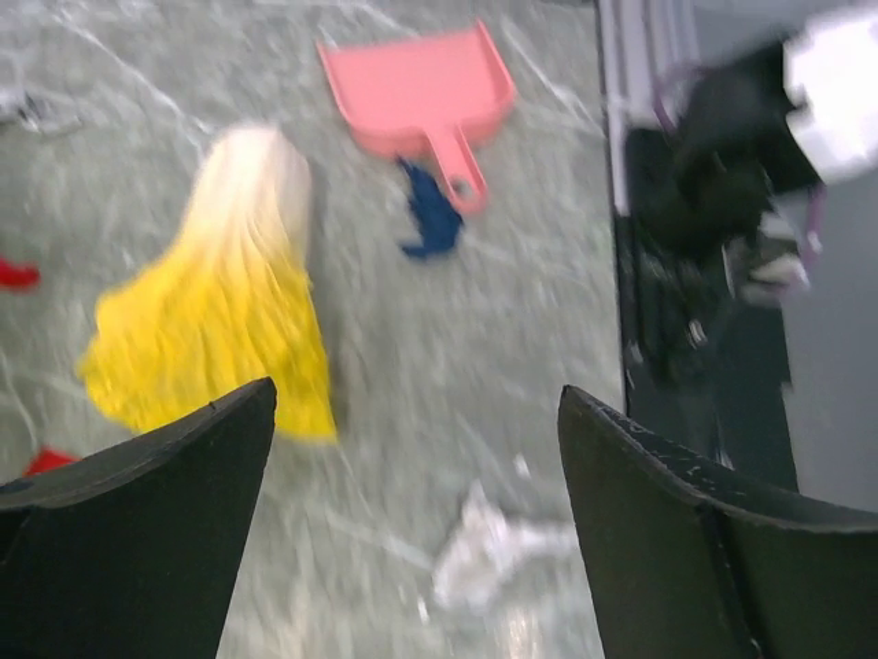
(1) What lateral correction lines the TCP up with the dark blue scrap? Answer in cm. Use signs: + is right.
Solution: 0.6
(2) what is distance of the dark blue scrap to the camera
Answer in cm.
Solution: 39.2
(3) my fingertips and the pink dustpan, less than 63 centimeters apart?
Solution: yes
